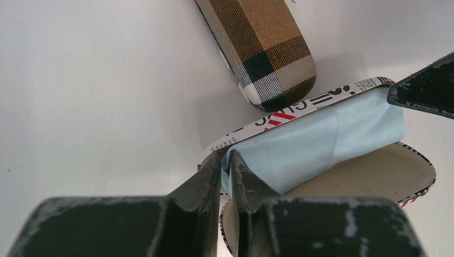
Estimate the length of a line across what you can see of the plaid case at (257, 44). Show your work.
Physical span ≈ 6.0 cm
Opposite edges: (226, 60), (297, 26)
Apparent span = √((297 - 226)² + (60 - 26)²) = 79 px
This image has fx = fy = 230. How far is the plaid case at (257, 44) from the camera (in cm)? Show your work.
Depth = focal length · physical span / apparent span = 230 · 6.0 / 79 = 17.5 cm
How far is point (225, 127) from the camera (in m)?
0.200
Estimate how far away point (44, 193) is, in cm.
19.0
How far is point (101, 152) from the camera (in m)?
0.194
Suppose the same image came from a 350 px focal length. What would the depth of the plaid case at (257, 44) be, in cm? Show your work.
Depth = focal length · physical span / apparent span = 350 · 6.0 / 79 = 26.6 cm
